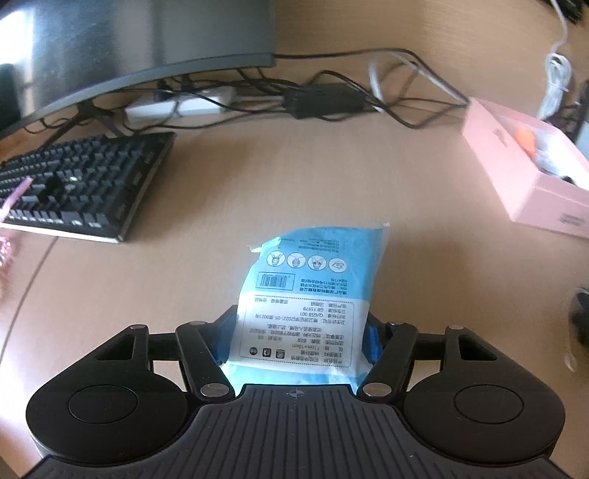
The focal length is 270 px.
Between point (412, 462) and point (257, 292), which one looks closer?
point (412, 462)

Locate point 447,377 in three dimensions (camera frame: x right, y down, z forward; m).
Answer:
(0.041, 0.036, 0.060)

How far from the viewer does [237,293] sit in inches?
7.10

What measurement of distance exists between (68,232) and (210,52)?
0.235 m

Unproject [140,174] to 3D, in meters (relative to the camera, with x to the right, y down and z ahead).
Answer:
(-0.141, -0.063, 0.220)

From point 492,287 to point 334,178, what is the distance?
0.176m

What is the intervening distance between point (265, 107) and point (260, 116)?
0.027 m

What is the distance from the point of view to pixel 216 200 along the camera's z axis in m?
0.240

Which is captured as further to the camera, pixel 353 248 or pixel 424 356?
pixel 353 248

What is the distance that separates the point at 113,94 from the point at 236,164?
1.126ft

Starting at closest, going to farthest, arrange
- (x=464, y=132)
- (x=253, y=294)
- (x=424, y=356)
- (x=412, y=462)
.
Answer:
(x=412, y=462) < (x=424, y=356) < (x=253, y=294) < (x=464, y=132)

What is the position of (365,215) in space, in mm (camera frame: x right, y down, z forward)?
(60, -24, 229)

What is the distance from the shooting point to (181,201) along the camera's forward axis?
240 mm

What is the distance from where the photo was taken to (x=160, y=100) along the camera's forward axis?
35.1 cm

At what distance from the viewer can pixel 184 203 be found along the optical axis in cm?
23.8

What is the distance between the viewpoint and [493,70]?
0.300 m

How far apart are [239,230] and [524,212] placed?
0.281 m

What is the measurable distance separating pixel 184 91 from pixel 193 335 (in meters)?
0.389

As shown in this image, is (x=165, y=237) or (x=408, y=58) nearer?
(x=165, y=237)

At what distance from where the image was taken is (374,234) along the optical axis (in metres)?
0.143

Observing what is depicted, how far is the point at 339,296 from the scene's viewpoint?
0.403 feet

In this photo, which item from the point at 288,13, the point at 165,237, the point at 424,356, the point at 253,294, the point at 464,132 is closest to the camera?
the point at 424,356

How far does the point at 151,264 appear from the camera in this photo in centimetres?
19.4
